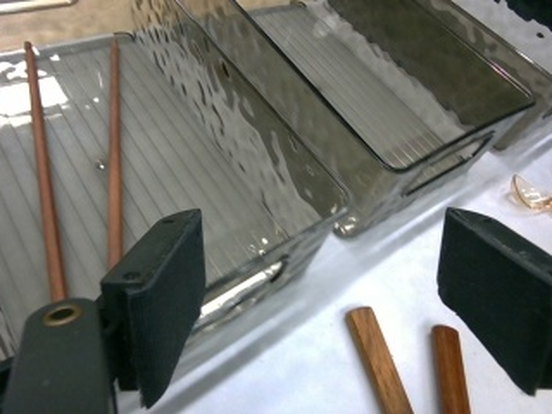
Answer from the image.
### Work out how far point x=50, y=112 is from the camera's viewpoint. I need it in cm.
It's 25.9 cm away.

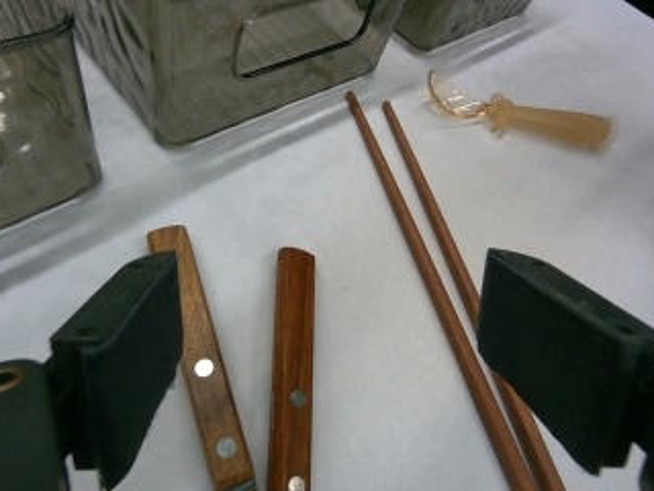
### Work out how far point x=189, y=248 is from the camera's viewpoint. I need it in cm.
It's 17.1 cm away.

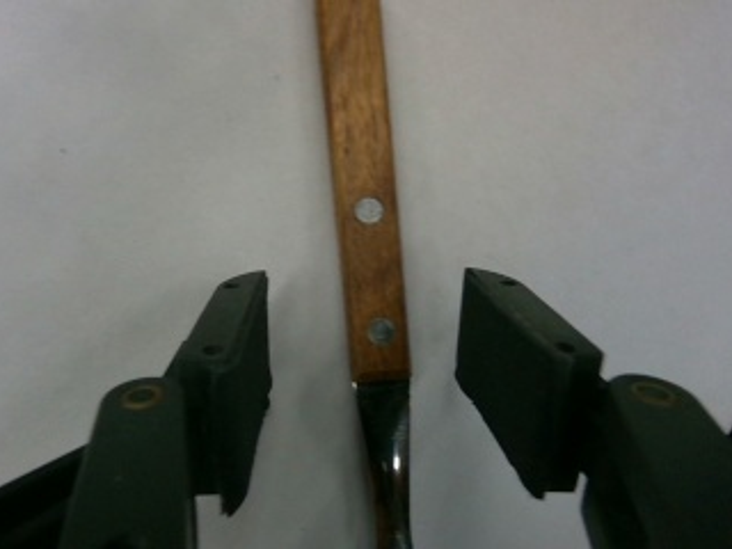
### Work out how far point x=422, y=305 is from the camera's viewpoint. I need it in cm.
It's 12.2 cm away.

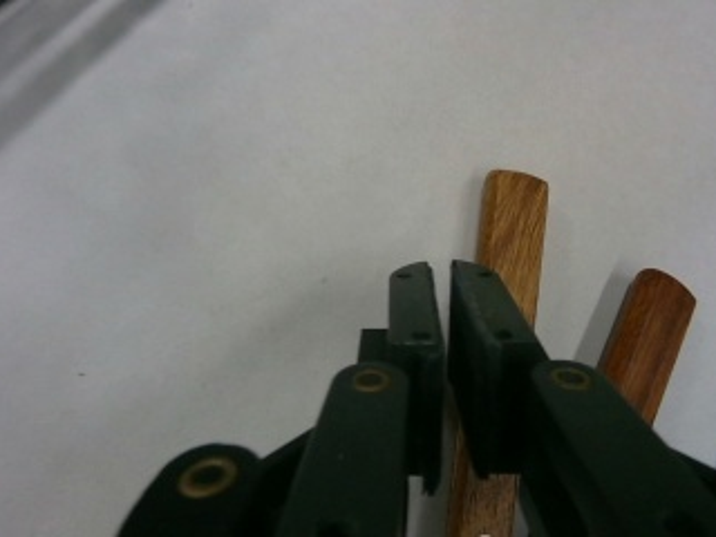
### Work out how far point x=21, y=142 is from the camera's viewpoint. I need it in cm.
It's 11.7 cm away.

